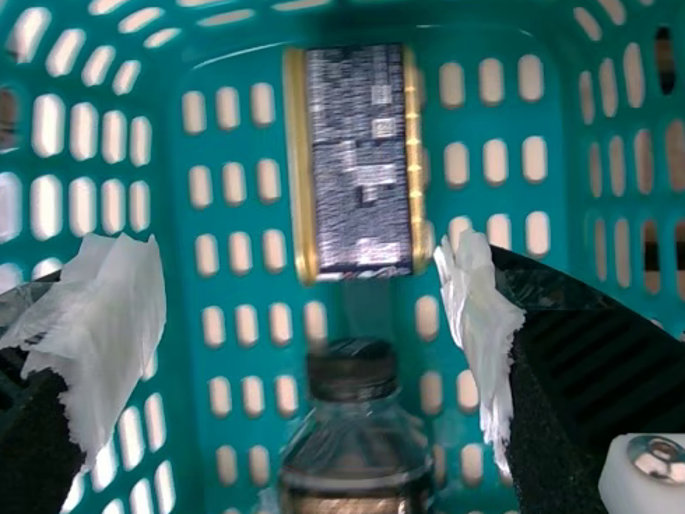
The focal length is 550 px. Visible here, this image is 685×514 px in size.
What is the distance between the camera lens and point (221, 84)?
267mm

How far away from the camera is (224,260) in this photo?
0.909ft

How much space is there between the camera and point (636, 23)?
0.186 meters

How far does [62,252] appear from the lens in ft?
0.666

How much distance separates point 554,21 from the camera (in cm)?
23.3

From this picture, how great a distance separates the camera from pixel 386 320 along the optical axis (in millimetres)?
271

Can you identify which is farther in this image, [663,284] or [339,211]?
[339,211]

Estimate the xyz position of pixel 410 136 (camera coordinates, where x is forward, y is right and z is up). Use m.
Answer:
(0.210, 0.026, 0.047)

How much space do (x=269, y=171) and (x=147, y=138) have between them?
0.059 metres

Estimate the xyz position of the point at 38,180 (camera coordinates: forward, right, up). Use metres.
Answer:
(0.195, -0.110, 0.028)

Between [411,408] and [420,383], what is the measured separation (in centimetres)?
1.4

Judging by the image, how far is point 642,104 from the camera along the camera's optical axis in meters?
0.189

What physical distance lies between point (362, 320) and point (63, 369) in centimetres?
19.0

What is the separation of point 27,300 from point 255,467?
213 millimetres

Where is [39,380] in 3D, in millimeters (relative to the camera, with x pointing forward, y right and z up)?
(86, -48, -20)

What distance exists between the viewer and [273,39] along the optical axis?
0.259 m

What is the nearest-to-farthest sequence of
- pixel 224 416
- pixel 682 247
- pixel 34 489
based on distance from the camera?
pixel 34 489 < pixel 682 247 < pixel 224 416

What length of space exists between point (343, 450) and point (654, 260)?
0.136 metres

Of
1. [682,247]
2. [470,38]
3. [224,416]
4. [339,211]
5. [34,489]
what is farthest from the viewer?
[224,416]

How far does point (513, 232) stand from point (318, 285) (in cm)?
9.8

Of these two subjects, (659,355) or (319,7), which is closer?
(659,355)

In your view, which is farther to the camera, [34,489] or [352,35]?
[352,35]

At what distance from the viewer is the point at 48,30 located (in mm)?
193
